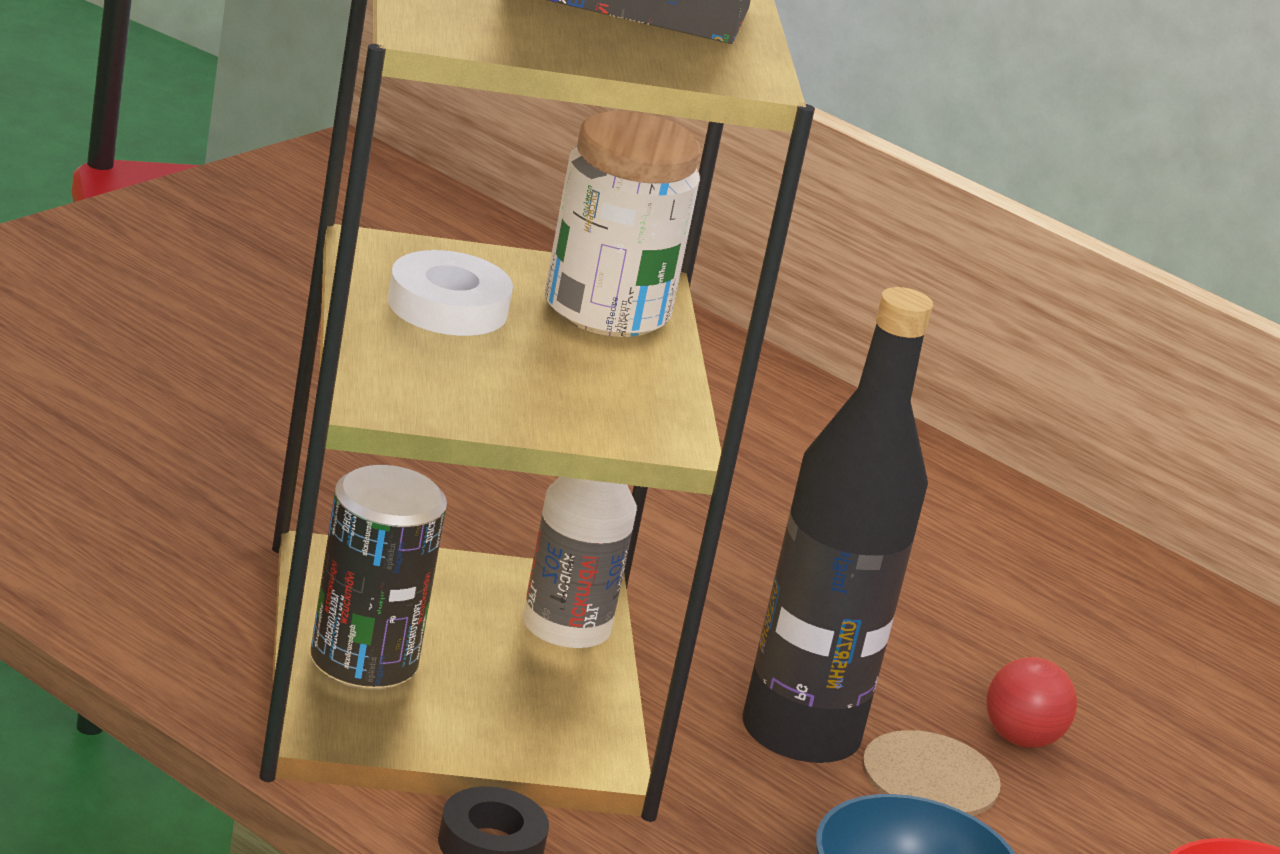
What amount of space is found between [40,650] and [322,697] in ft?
0.57

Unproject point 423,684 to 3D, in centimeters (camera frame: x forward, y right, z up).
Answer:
(188.6, -13.0, -15.5)

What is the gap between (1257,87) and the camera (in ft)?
12.97

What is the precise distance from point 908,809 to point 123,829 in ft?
4.69

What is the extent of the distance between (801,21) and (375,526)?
255.2 cm

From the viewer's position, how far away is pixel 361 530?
181.7cm

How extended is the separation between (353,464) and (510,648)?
25.2 centimetres

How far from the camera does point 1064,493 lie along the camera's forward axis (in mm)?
2280

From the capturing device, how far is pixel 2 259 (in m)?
2.30

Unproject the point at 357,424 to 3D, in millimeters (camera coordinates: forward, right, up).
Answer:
(1697, -153, 1)

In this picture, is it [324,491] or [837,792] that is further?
[324,491]

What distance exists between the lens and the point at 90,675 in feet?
6.10

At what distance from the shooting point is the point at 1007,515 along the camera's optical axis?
2.24 m

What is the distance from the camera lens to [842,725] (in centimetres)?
190.8

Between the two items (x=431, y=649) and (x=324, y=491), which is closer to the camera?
(x=431, y=649)

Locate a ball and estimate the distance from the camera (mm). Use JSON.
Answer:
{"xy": [1031, 702], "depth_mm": 1940}

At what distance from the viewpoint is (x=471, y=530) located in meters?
2.08

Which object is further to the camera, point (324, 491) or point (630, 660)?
point (324, 491)

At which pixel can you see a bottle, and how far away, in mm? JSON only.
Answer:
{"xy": [844, 554], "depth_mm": 1845}
